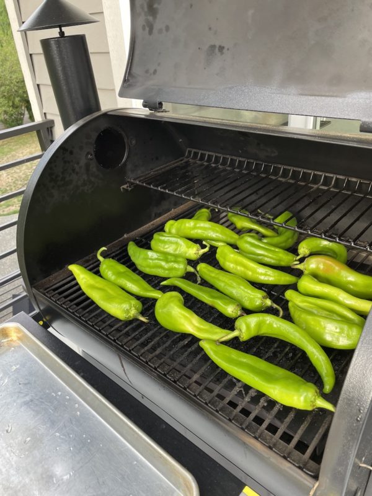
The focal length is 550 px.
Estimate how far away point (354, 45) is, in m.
0.93
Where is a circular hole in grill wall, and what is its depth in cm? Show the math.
Position in the image: (110, 148)
Edge pixels: (110, 168), (111, 128)
Span in pixels = √((111 − 110)² + (168 − 128)²) = 40 px
Real span ≈ 9.7 cm
Distance from the camera = focal length × real span ÷ span in pixels = 550 × 9.7 ÷ 40 = 133.4 cm
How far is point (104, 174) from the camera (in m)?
1.32
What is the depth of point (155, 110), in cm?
117.6
